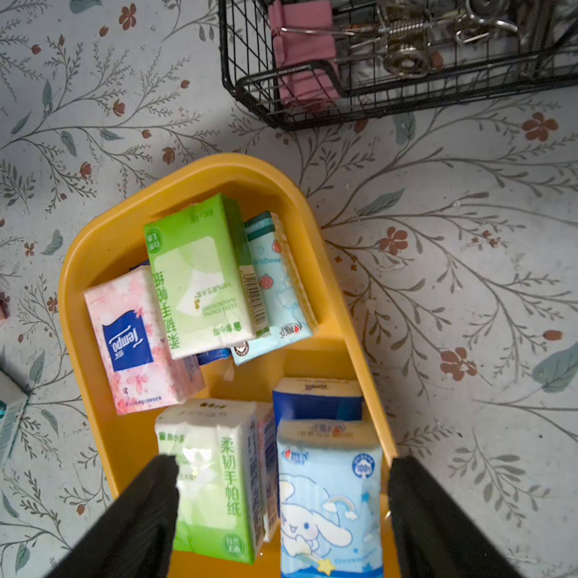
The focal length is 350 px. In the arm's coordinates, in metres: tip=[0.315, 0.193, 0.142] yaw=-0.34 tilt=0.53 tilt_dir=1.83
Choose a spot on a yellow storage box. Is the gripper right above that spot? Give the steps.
Yellow storage box: pixel (74, 293)
Going straight down, the gripper lands at: (356, 351)
Error right in the image: about -0.165 m
Error up in the image: about 0.035 m
Image right, in the arm's axes = (cos(yaw), sin(yaw)) = (cos(-0.34), sin(-0.34)) = (0.943, -0.333)
Image up, in the arm's axes = (-sin(yaw), cos(yaw)) = (0.333, 0.943)
Move = error right * image right + error up * image up = -0.165 * (0.943, -0.333) + 0.035 * (0.333, 0.943) = (-0.144, 0.088) m
Target = tip + move = (0.315, 0.193) + (-0.144, 0.088) = (0.171, 0.281) m
Distance to move = sqrt((-0.144)^2 + 0.088^2) = 0.169 m
Lined up (within 0.02 m)? 0.169 >= 0.02, so no
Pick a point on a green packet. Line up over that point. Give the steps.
Green packet: pixel (203, 277)
Going straight down, the gripper lands at: (356, 351)
Error right in the image: about -0.072 m
Error up in the image: about 0.045 m
Image right, in the arm's axes = (cos(yaw), sin(yaw)) = (cos(-0.34), sin(-0.34)) = (0.943, -0.333)
Image up, in the arm's axes = (-sin(yaw), cos(yaw)) = (0.333, 0.943)
Move = error right * image right + error up * image up = -0.072 * (0.943, -0.333) + 0.045 * (0.333, 0.943) = (-0.053, 0.066) m
Target = tip + move = (0.315, 0.193) + (-0.053, 0.066) = (0.262, 0.259) m
Distance to move = sqrt((-0.053)^2 + 0.066^2) = 0.085 m
Lined up already (within 0.02 m)? 0.085 >= 0.02, so no
